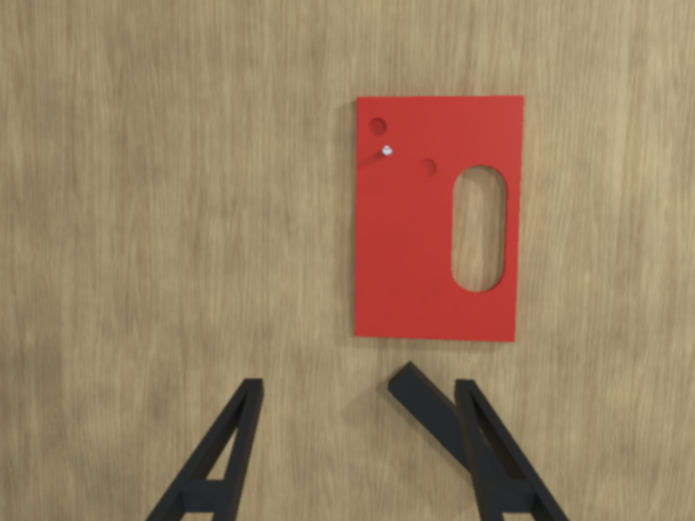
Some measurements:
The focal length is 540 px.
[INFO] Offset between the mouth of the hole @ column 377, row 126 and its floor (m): 0.005 meters
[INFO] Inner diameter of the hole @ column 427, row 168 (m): 0.014 meters
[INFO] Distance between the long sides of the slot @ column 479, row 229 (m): 0.041 meters
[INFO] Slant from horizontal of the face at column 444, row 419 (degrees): 0°
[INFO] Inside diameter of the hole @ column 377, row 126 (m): 0.014 meters
